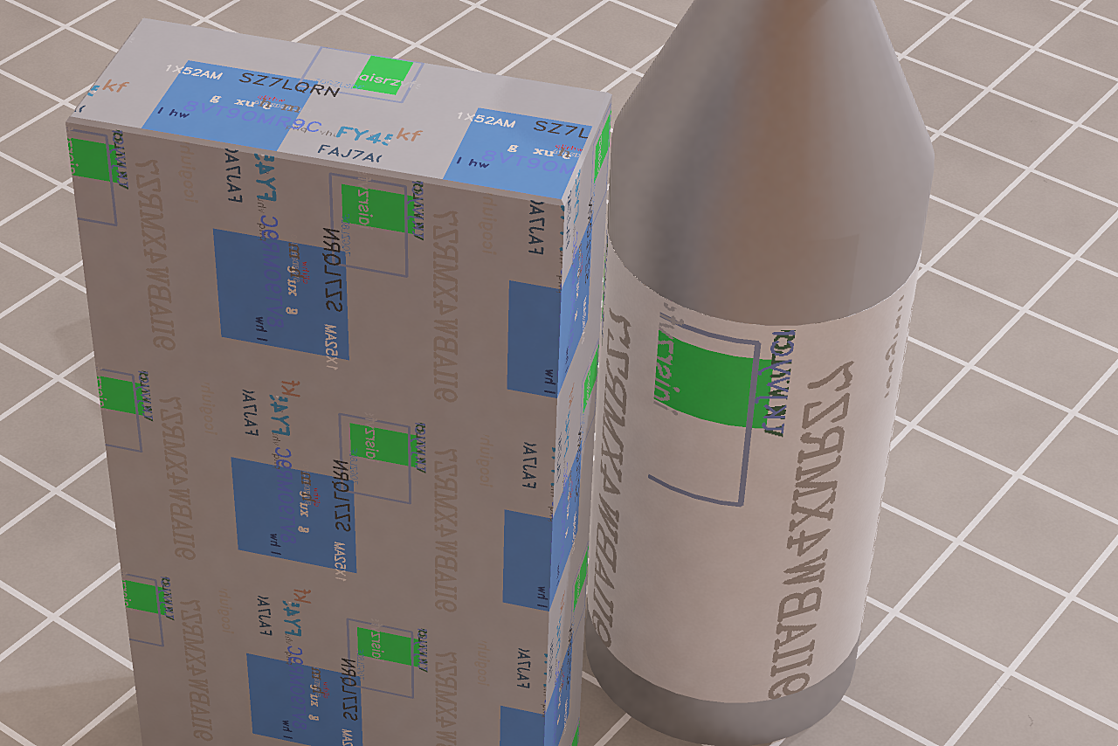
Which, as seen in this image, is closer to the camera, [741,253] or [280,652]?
[741,253]

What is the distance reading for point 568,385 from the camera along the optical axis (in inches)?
17.45

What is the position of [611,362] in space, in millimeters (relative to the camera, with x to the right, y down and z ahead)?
(11, -2, 502)

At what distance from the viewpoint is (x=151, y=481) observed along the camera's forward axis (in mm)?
474

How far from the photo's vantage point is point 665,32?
787 millimetres

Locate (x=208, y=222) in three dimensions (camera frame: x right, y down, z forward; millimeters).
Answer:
(-63, -27, 428)

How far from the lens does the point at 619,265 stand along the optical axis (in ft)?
1.589

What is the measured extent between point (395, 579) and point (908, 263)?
121 millimetres

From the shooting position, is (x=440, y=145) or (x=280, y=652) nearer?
(x=440, y=145)

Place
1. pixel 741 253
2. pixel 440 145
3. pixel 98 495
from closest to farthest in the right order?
pixel 440 145, pixel 741 253, pixel 98 495

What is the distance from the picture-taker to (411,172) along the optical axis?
0.411 m

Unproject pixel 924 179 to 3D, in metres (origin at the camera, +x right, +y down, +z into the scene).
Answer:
(0.072, -0.038, 0.470)

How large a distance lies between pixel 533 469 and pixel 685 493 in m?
0.064

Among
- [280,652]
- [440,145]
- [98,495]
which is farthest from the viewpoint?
[98,495]

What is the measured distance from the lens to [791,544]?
50.8 centimetres

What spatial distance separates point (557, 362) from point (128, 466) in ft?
0.322

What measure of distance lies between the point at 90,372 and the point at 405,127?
0.247 m

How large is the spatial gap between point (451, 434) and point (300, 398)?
0.030 m

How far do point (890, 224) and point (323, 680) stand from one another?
15.2 cm

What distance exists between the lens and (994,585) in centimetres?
59.1

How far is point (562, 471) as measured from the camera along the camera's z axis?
455 millimetres

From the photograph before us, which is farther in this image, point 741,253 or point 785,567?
point 785,567

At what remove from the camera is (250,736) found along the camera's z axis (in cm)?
51.6
